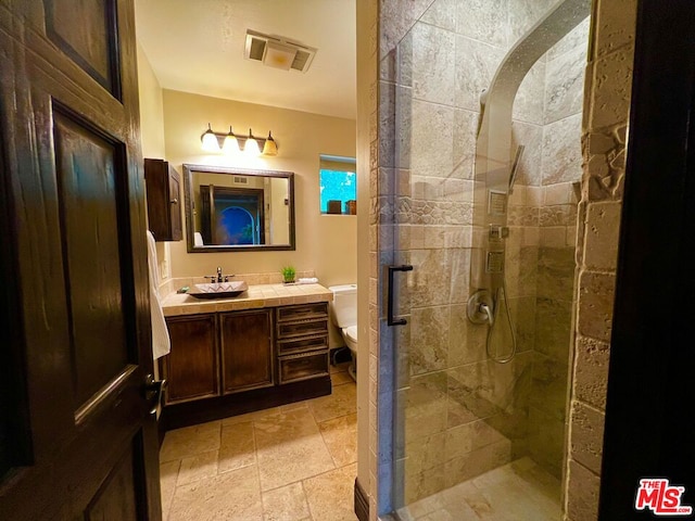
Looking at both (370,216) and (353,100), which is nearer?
(370,216)

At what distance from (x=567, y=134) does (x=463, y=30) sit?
2.32ft

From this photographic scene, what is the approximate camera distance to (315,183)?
2.86 metres

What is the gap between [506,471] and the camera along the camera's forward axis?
1.50 metres

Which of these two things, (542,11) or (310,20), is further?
(310,20)

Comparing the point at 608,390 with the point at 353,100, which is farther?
the point at 353,100

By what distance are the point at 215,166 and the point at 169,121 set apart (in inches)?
19.2

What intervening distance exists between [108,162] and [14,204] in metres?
0.34

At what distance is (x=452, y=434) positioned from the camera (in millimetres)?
1405

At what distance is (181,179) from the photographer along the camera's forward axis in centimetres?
240

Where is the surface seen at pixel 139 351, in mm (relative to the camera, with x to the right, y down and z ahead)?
(-609, 265, 801)

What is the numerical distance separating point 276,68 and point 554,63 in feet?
5.84

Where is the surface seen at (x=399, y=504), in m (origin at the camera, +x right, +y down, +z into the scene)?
(0.24, 1.14, 1.28)

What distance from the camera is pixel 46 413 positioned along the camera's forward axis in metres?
0.45

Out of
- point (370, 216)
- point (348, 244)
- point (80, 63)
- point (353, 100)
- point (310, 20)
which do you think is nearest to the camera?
point (80, 63)

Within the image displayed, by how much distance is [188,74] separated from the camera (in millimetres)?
2123

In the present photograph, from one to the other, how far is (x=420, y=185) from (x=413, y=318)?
0.61m

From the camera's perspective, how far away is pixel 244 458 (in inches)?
68.2

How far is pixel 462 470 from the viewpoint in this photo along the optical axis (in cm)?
143

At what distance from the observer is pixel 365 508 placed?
1329 mm

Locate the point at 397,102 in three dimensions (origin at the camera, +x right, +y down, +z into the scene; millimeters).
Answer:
(211, -661, 1145)

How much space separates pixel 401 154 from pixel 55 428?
126cm

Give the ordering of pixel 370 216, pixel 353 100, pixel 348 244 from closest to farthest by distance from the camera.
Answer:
1. pixel 370 216
2. pixel 353 100
3. pixel 348 244
